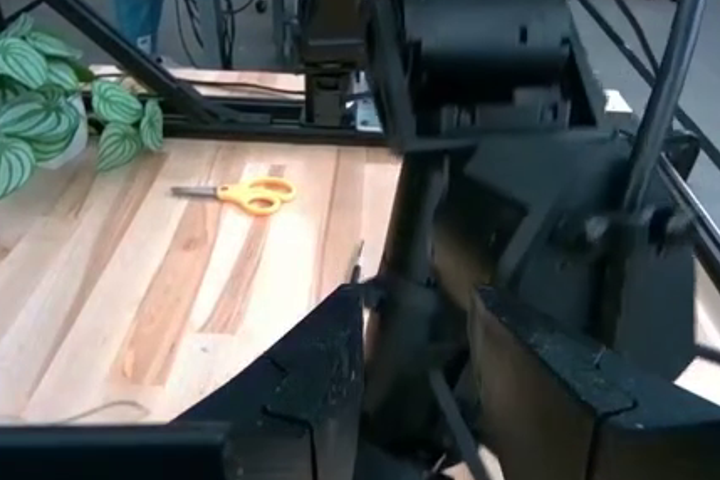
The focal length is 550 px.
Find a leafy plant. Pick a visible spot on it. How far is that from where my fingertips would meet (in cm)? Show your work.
Where the fingertips would meet: at (427, 314), depth: about 10.9 cm
Leafy plant: at (14, 73), depth: about 49.6 cm
Forward = object depth - fingertip depth = 49.6 - 10.9 = 38.7 cm
Right of the fingertips: about -33.9 cm
Down from the fingertips: about -15.4 cm
Distance = sqrt(forward^2 + right^2 + down^2) = sqrt(38.7^2 + (-33.9)^2 + (-15.4)^2) = 53.7 cm
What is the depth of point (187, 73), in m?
0.758
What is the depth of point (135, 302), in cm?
44.5
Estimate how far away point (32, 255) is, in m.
0.482
